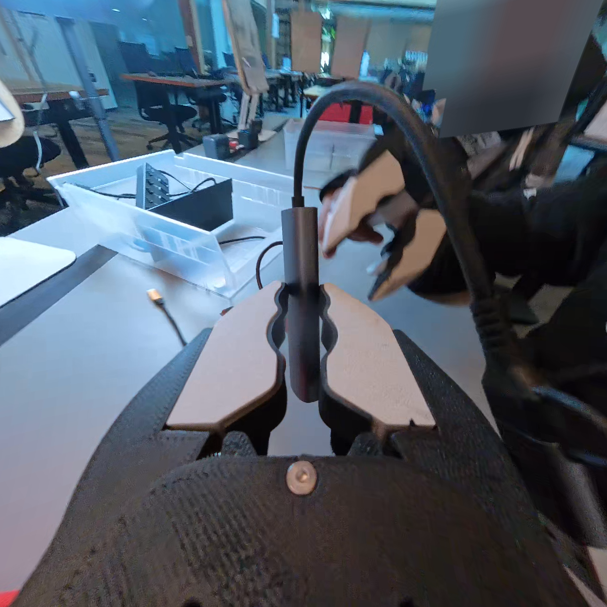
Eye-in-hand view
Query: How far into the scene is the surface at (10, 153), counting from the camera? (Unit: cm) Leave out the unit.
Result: 157.4
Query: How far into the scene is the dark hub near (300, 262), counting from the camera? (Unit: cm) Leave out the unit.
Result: 12.9
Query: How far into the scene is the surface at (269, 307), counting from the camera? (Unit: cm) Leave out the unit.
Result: 10.5
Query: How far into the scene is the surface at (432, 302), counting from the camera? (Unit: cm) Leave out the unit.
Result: 36.5
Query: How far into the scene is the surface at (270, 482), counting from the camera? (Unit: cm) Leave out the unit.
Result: 4.9
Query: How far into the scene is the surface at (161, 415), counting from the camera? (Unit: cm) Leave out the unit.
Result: 6.5
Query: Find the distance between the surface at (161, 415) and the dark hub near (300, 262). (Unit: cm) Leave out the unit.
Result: 8.8
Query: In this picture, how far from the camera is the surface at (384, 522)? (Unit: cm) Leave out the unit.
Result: 4.4
